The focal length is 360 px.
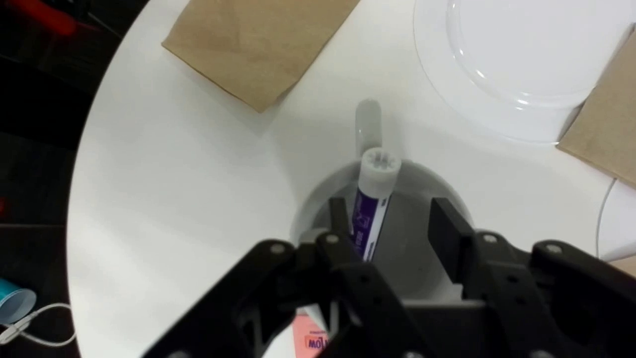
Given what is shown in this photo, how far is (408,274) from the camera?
23.7 cm

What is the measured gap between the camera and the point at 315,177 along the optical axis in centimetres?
28.2

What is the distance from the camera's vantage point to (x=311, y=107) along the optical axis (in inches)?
11.35

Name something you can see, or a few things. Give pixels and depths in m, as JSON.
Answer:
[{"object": "marker", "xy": [369, 219], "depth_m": 0.180}]

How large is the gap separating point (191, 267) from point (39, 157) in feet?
3.723

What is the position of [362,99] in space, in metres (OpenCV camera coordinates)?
(0.033, -0.064, 0.288)

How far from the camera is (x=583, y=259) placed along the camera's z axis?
0.369 feet

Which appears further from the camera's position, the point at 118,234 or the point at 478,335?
the point at 118,234

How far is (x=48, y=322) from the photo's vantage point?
1.033 meters

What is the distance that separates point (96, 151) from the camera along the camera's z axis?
0.942 ft

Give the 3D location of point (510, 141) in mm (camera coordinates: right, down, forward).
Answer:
(146, -30, 283)

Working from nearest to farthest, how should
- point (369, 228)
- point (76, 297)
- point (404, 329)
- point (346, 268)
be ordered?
point (404, 329), point (346, 268), point (369, 228), point (76, 297)

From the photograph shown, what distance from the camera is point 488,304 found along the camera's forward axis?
0.302 feet

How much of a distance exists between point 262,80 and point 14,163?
1.216 metres

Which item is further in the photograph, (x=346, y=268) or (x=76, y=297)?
(x=76, y=297)

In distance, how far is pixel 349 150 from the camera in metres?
0.284

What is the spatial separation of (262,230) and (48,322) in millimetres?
1109

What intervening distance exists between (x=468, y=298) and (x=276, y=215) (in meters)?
0.179
